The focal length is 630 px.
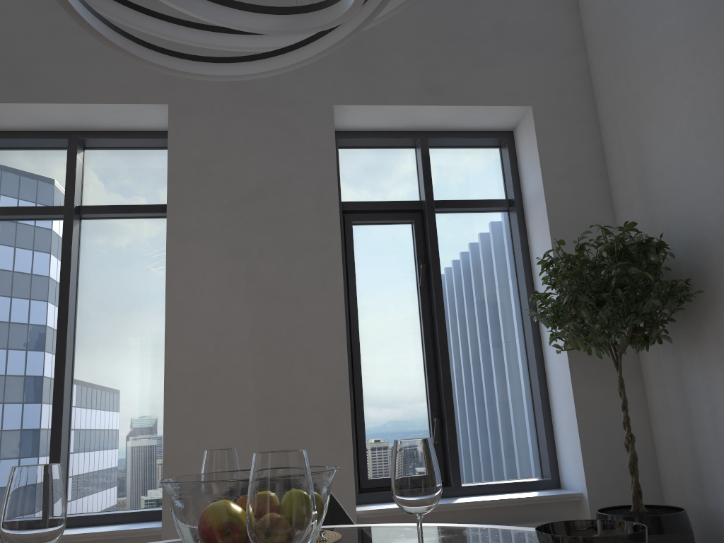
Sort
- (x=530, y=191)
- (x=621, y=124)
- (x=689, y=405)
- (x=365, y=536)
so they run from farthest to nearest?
(x=530, y=191) → (x=621, y=124) → (x=689, y=405) → (x=365, y=536)

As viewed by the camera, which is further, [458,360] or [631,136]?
[458,360]

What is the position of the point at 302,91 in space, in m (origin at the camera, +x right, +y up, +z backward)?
(-0.37, 1.12, -3.92)

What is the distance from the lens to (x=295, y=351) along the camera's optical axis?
11.5ft

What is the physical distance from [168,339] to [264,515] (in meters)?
2.89

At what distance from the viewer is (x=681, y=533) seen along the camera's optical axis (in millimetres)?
2894

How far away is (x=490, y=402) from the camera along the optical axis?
4.04m

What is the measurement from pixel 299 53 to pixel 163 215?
9.01 ft

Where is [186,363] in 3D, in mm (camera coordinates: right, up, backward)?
(-957, -503, -3415)

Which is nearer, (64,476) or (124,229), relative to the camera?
(64,476)

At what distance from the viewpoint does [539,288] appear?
160 inches

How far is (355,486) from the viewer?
12.1 ft

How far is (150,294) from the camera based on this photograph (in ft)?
12.9

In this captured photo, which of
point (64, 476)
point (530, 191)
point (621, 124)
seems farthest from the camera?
point (530, 191)

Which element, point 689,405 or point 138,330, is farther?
point 138,330

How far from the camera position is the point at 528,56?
13.8ft

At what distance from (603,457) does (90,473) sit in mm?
2955

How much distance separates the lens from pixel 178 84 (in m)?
3.83

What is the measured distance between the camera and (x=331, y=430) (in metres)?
3.42

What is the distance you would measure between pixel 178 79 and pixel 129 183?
2.53ft

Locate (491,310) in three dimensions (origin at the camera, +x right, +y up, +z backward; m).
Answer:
(0.86, -0.26, -4.20)

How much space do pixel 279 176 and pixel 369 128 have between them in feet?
2.75

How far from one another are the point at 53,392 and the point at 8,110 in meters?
1.69
